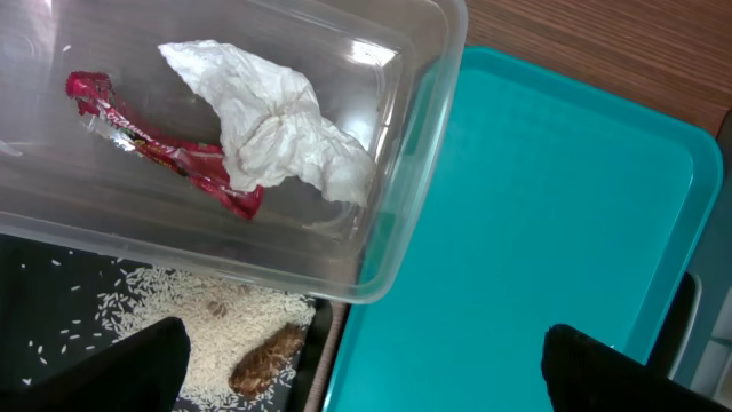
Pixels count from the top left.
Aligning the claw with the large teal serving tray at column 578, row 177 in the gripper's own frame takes 7.7 inches right and 2.1 inches down.
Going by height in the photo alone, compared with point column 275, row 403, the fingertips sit higher.
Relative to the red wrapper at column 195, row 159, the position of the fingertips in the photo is lower.
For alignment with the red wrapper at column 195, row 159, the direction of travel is left.
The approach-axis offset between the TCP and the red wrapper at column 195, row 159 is 6.8 inches.
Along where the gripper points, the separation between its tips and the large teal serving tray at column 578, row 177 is 9.7 inches.
